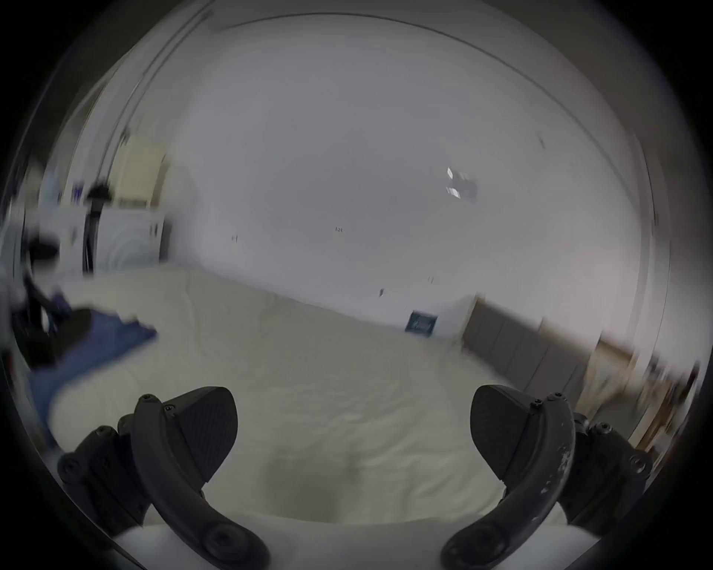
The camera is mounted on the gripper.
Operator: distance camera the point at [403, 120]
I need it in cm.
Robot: 105.4 cm
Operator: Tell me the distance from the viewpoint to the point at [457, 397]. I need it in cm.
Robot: 60.8 cm
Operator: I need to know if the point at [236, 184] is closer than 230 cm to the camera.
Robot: Yes
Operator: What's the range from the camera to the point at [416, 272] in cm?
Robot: 122.9 cm
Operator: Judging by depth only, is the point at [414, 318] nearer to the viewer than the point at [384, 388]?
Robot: No
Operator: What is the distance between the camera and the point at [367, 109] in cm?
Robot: 103.2 cm
